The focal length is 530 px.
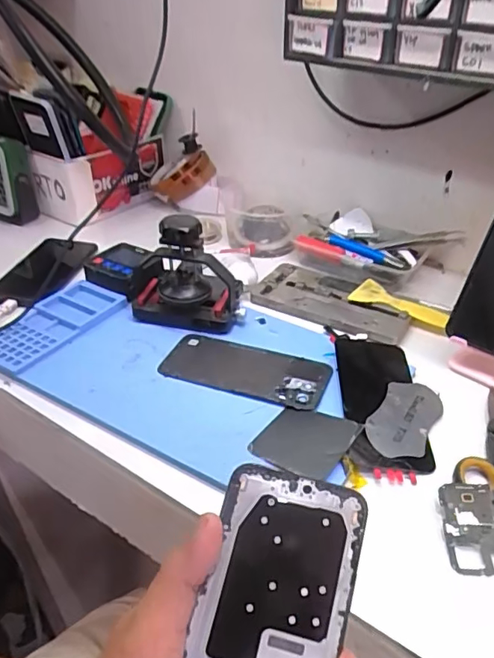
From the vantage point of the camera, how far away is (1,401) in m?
0.513

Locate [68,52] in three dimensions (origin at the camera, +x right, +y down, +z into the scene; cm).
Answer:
(-25.6, -39.5, 81.1)

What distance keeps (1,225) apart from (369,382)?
24.07 inches

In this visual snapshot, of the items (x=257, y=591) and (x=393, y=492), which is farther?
(x=393, y=492)

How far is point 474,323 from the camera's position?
494 millimetres

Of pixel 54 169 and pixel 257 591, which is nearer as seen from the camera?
pixel 257 591

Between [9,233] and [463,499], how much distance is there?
0.710 m

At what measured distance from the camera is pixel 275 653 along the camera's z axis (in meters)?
0.240

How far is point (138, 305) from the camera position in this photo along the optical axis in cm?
57.1

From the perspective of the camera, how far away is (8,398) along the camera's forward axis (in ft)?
1.632

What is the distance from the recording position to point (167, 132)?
88.2 centimetres

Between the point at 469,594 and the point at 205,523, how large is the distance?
0.640ft

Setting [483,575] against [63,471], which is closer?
[483,575]

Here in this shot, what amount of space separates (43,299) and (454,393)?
43.6cm

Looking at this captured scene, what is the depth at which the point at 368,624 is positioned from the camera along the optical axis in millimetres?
311

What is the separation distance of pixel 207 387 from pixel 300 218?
346 mm

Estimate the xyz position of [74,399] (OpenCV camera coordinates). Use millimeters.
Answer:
(-152, 64, 470)

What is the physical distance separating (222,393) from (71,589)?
0.529 meters

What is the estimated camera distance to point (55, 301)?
591 millimetres

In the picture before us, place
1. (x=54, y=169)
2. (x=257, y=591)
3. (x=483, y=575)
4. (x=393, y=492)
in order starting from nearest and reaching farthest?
(x=257, y=591) → (x=483, y=575) → (x=393, y=492) → (x=54, y=169)

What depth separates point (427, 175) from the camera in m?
0.656

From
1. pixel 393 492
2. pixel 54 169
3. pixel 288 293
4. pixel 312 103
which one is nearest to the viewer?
pixel 393 492

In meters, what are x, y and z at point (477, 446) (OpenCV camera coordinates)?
(0.194, 0.099, 0.429)
